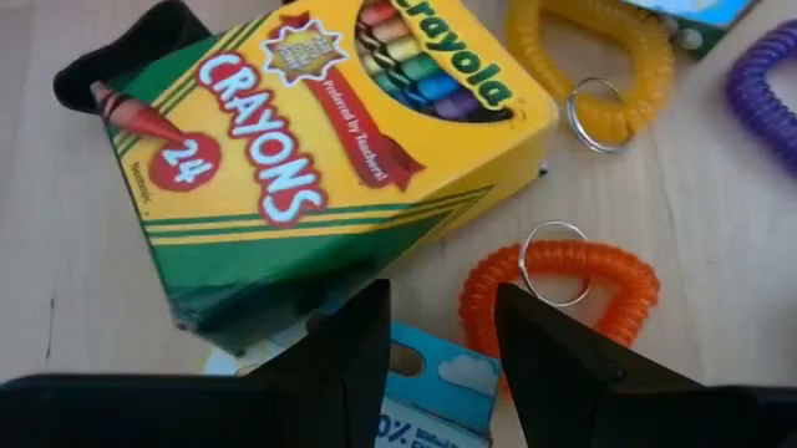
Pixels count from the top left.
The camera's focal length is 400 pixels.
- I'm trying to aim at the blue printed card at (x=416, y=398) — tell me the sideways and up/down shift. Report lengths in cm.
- left 0.6cm, then down 1.9cm
